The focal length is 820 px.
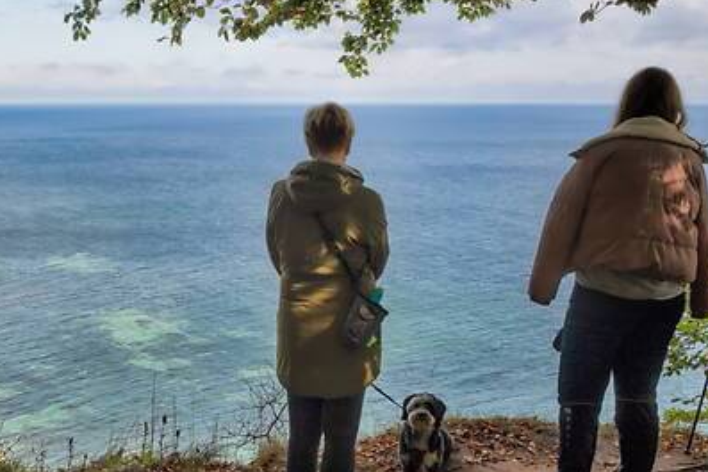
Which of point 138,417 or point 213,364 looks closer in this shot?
point 138,417

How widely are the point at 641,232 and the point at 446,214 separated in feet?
222

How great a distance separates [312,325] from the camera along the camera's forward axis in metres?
4.14

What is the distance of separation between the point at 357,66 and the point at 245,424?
4.94 metres

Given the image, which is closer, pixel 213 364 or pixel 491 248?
pixel 213 364

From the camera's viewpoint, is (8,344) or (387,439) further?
(8,344)

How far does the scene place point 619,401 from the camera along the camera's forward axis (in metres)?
4.51

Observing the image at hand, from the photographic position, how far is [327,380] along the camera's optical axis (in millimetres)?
4184

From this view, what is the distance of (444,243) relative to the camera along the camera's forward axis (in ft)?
192

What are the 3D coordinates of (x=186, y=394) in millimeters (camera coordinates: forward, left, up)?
(31803, 6564, -6165)

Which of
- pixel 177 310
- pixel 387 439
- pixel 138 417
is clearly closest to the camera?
pixel 387 439

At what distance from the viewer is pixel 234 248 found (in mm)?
61434

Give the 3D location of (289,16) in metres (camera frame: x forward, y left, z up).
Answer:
(6.62, 0.53, 1.80)

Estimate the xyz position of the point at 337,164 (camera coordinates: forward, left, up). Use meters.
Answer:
(4.14, 0.09, 0.36)

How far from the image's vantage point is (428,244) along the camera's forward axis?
191 ft

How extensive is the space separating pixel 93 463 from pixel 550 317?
3608cm

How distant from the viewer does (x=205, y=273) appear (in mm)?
53051

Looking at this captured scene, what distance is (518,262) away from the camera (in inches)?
2069

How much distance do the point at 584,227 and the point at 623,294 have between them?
1.17ft

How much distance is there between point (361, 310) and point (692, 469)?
11.6 feet

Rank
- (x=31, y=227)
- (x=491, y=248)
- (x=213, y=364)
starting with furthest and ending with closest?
(x=31, y=227) → (x=491, y=248) → (x=213, y=364)

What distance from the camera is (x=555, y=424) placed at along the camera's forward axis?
8.49 m

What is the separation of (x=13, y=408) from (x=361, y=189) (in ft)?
97.8
